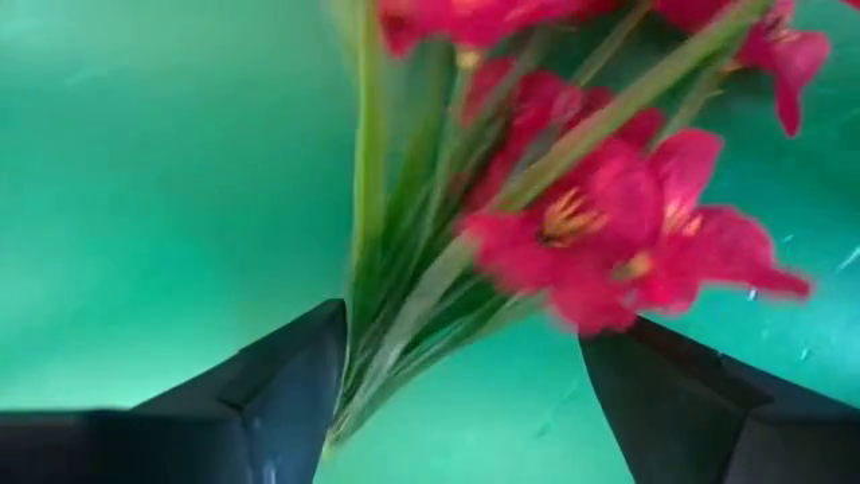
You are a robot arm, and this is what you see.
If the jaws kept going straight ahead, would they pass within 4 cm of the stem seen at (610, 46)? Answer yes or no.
No
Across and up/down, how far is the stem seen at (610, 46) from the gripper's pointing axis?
Right: 2.9 cm, then up: 6.2 cm
